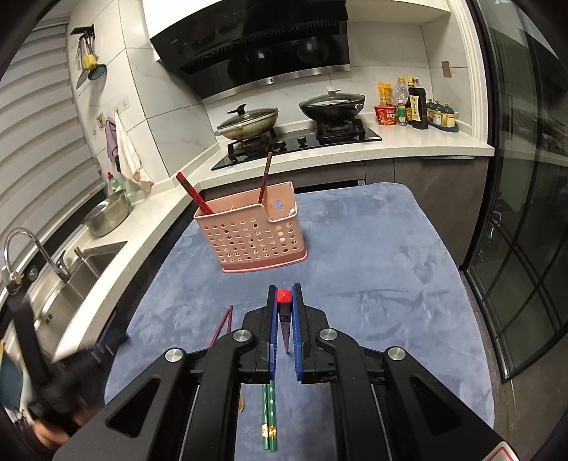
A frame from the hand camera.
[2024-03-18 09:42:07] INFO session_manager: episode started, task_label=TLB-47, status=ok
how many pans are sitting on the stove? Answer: two
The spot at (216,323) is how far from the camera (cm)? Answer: I'd estimate 36.5 centimeters.
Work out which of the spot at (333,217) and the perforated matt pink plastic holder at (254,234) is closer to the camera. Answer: the perforated matt pink plastic holder at (254,234)
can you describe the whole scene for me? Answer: it's a kitchen with a pale counter running round the corner, a sink on the left and a gas stove with cookware under a dark range hood. in the middle is a blue-grey surface with a pink perforated basket and some thin coloured sticks on it. black gripper jaws reach in from the bottom, and there's a dark framed glass panel on the right.
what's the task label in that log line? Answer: TLB-47
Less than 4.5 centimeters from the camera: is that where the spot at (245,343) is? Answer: No
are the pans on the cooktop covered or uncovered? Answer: covered, lids on
